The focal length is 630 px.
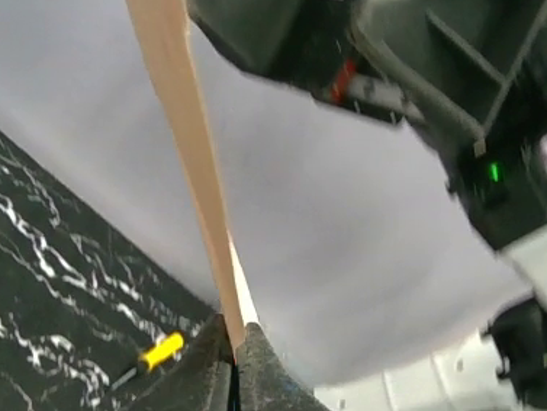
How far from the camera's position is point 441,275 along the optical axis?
890 mm

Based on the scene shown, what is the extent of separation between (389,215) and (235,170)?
0.21m

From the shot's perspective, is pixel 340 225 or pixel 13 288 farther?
pixel 340 225

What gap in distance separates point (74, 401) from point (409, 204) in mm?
481

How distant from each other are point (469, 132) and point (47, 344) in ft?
1.64

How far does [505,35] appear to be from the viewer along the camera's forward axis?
0.825 ft

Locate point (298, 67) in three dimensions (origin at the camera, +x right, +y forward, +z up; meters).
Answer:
(0.011, 0.308, 0.066)

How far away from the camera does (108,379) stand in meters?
0.65

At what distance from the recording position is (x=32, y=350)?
1.940ft

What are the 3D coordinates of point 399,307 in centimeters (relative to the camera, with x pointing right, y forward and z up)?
(18.5, 92.4, -15.0)

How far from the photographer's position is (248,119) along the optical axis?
2.526ft

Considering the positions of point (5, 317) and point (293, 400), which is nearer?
point (293, 400)

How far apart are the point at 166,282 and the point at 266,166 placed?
8.07 inches

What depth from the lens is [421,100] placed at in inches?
9.18

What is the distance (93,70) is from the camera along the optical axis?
744mm

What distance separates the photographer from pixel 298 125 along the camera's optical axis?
77.3 centimetres

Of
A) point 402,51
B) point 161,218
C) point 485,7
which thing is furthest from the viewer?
point 161,218

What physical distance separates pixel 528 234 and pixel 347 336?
58.9 centimetres

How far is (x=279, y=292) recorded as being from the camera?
3.010ft

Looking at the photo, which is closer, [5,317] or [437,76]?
[437,76]

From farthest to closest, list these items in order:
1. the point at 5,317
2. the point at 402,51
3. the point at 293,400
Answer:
the point at 5,317, the point at 402,51, the point at 293,400

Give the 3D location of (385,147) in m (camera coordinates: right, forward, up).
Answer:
(0.137, 0.788, 0.070)

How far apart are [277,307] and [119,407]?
34.6 centimetres
